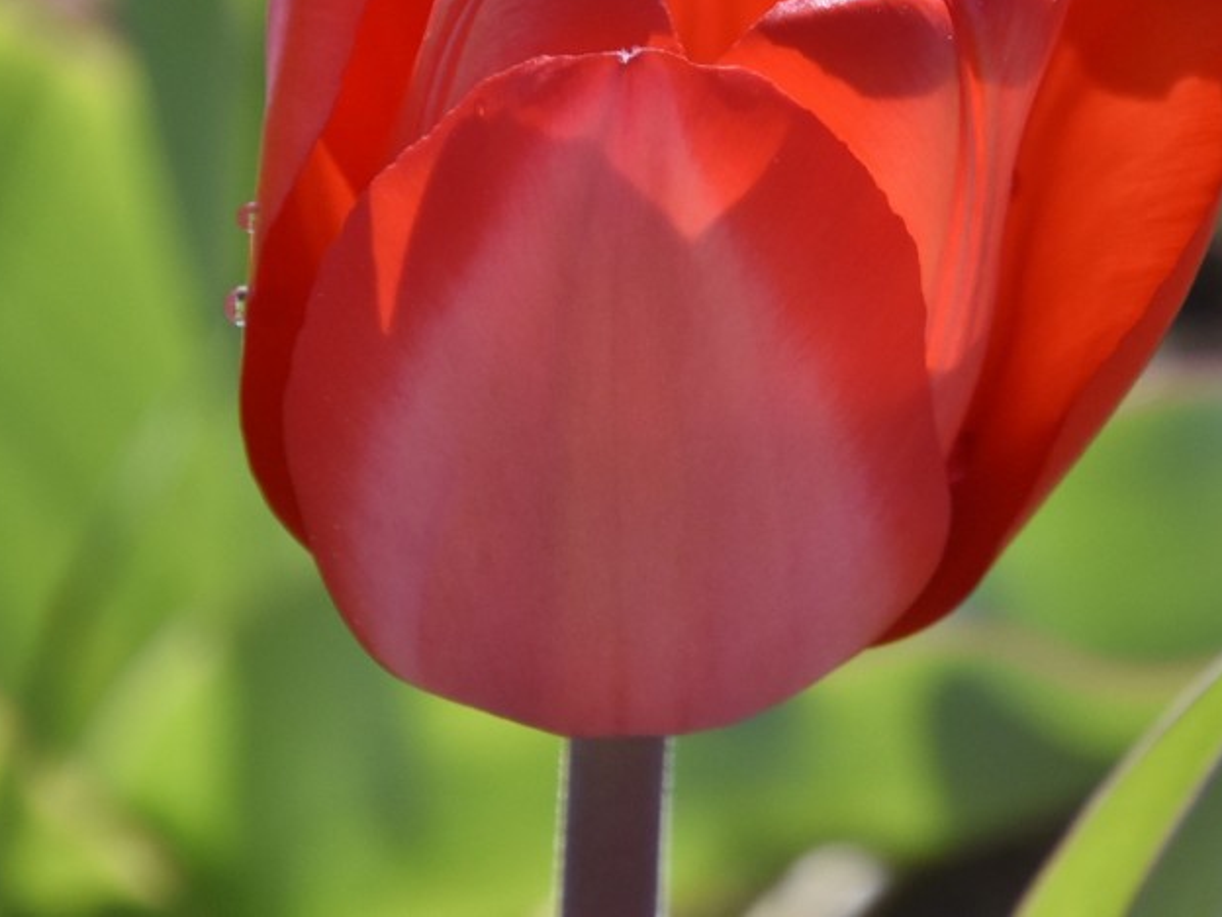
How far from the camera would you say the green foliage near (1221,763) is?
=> Approx. 21.2 centimeters
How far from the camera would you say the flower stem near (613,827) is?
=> Approx. 21.5 centimeters
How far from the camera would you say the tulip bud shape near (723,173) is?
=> Approx. 18.8 centimeters
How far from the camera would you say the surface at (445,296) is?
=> Approx. 19.0 centimeters
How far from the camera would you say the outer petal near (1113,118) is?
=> Approx. 20.5 centimeters
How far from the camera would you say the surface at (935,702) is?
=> Approx. 28.7 centimeters
